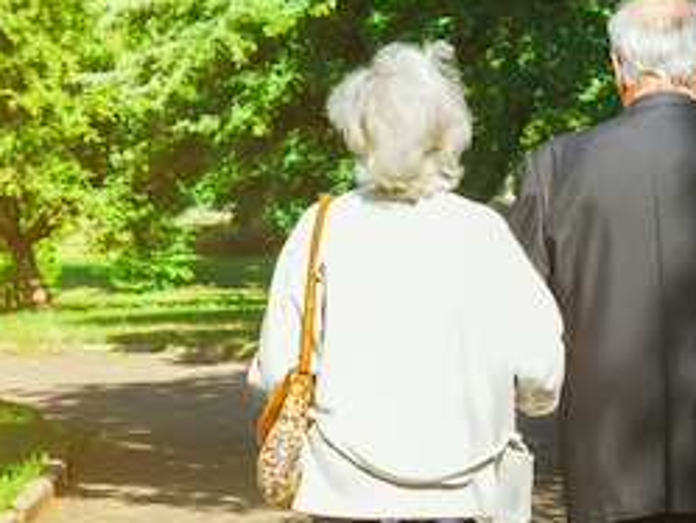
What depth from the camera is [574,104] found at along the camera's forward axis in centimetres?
3169

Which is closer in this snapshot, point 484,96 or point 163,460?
point 163,460

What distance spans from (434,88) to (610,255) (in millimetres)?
585

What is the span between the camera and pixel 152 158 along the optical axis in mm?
41630

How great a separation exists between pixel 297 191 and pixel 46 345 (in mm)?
3936

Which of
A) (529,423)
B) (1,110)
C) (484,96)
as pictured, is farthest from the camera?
(1,110)

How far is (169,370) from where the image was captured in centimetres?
3232

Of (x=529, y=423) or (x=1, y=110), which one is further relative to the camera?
(x=1, y=110)

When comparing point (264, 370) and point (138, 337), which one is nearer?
point (264, 370)

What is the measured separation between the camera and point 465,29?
31.8 m

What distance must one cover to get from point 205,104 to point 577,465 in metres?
32.9

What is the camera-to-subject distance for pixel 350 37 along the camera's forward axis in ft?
119

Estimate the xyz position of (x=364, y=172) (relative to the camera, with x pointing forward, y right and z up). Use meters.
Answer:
(5.96, 0.04, 0.19)

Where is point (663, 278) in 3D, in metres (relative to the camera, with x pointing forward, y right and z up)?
(6.17, 0.69, -0.04)

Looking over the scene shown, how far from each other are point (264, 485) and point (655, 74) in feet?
4.15

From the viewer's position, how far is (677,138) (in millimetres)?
6206

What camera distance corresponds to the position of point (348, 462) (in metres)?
6.00

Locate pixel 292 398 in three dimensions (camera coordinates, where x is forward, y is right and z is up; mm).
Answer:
(6062, -119, -293)

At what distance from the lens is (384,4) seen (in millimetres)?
33499

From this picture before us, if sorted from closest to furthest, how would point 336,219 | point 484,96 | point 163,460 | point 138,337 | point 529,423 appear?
point 336,219, point 163,460, point 529,423, point 484,96, point 138,337

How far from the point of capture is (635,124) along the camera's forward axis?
6.25m

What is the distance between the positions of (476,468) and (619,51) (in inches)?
40.6

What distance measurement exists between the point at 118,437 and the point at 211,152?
58.9 feet
